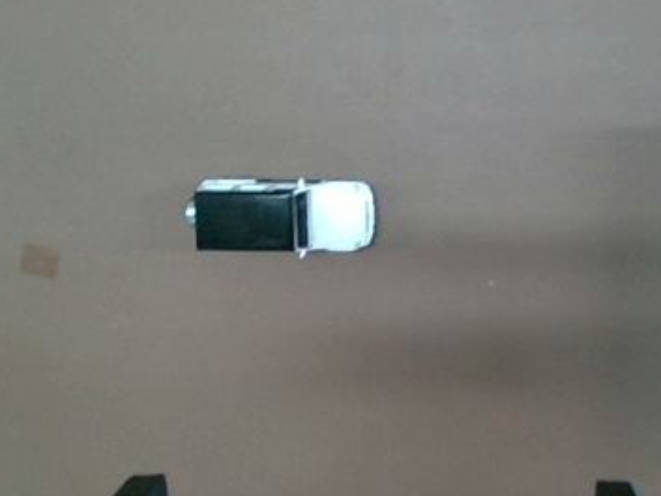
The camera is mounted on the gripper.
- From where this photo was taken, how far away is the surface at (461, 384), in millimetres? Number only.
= 556
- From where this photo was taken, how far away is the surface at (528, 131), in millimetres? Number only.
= 516
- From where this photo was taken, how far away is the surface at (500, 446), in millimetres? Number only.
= 559
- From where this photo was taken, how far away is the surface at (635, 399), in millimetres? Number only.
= 535
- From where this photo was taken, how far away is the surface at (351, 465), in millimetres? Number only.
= 582
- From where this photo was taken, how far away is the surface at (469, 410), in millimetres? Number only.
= 558
